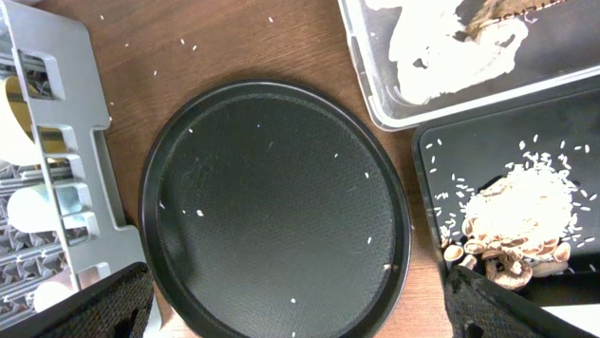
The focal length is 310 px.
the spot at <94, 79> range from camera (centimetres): 45.2
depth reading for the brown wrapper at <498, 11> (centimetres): 27.0
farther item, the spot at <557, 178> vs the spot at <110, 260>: spot at <110, 260>
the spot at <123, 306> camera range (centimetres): 8.0
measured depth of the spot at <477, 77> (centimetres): 29.5
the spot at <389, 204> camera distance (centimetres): 33.9
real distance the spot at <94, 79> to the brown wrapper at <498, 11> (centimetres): 51.5
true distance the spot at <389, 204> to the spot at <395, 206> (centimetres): 0.8
